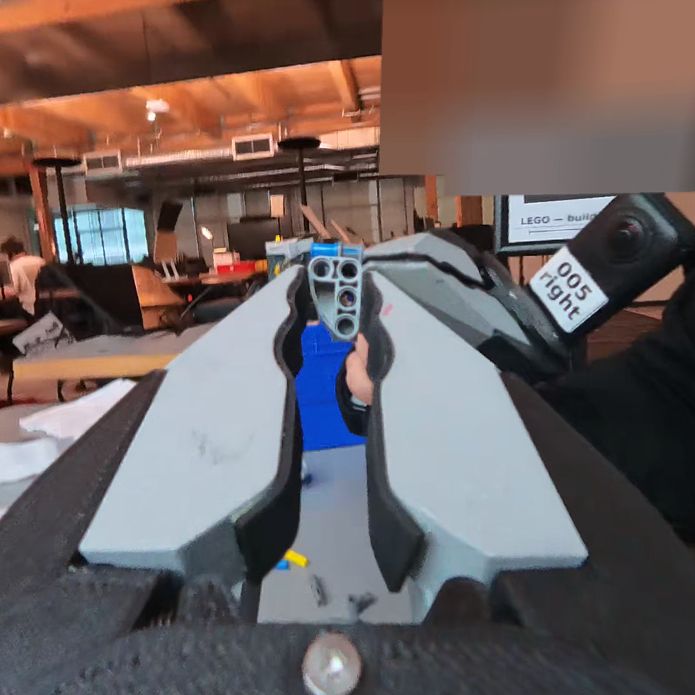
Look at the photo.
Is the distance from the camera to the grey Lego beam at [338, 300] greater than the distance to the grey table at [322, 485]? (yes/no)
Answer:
no
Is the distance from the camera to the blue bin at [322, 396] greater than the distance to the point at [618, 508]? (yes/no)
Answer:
yes
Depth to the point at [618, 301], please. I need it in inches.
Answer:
It's about 10.2 inches away.
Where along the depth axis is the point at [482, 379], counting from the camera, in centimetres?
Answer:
I'd say 9.3 centimetres.
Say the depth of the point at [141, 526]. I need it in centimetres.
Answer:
That's 6.8 centimetres.
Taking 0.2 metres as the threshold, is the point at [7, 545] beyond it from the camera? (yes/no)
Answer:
no
